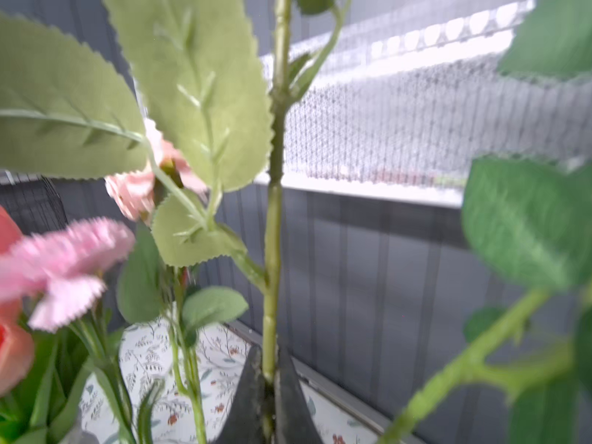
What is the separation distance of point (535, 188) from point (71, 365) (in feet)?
0.96

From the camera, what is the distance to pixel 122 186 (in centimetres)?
16.1

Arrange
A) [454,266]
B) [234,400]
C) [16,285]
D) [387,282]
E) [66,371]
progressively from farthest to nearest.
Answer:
1. [387,282]
2. [454,266]
3. [66,371]
4. [16,285]
5. [234,400]

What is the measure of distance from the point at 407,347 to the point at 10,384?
381 millimetres

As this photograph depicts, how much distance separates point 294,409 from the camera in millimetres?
65

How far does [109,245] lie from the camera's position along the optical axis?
118 mm

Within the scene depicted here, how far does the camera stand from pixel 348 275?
1.249ft

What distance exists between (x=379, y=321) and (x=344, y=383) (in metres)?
0.15

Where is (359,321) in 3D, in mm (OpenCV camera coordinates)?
(93, 140, 390)

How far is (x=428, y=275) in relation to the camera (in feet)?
1.01

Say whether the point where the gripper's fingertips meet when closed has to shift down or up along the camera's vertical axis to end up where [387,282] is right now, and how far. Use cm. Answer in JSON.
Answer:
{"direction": "down", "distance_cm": 2.6}

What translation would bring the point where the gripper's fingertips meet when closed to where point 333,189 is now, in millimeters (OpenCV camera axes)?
(38, -74, 111)

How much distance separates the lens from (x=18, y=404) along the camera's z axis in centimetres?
14.1

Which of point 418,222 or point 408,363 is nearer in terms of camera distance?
point 418,222

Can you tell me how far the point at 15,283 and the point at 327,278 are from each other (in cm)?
36.0

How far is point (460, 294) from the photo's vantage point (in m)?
0.29

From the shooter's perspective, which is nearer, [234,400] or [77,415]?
[234,400]

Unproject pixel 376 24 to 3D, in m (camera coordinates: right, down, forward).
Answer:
(0.084, -0.196, 0.270)

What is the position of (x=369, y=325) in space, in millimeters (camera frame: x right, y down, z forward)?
(105, 141, 381)

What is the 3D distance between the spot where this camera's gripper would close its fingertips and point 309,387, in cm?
40.0

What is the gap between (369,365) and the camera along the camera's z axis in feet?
1.31

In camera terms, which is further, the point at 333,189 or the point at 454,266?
the point at 454,266

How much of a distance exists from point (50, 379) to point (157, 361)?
14.71 inches

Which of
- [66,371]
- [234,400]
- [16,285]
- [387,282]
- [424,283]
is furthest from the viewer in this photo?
[387,282]

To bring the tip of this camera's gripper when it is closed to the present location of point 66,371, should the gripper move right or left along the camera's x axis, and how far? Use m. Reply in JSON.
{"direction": "left", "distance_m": 0.173}

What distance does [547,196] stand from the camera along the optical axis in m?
0.07
